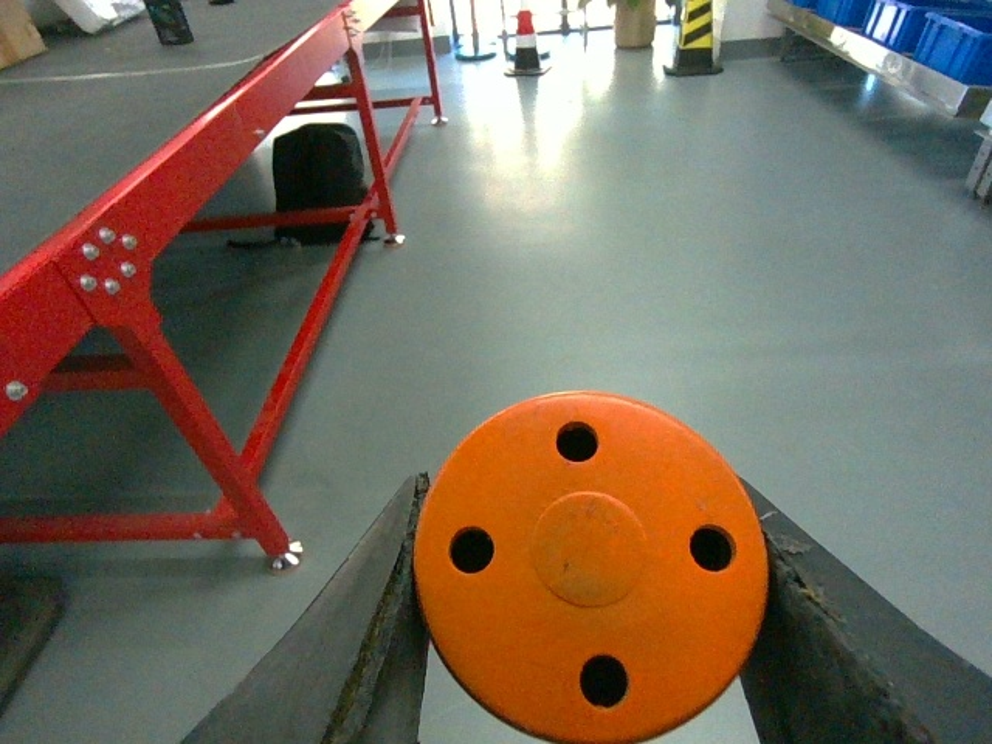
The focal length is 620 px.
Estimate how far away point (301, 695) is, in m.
0.063
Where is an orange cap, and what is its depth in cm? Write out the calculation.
Position in the image: (589, 560)
Edge pixels: (414, 563), (766, 572)
Apparent span = √((766 − 414)² + (572 − 563)²) = 352 px
Actual span ≈ 4.3 cm
Distance = focal length × actual span ÷ apparent span = 620 × 4.3 ÷ 352 = 7.6 cm
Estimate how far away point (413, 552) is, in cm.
7.9
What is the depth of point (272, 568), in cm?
131.0
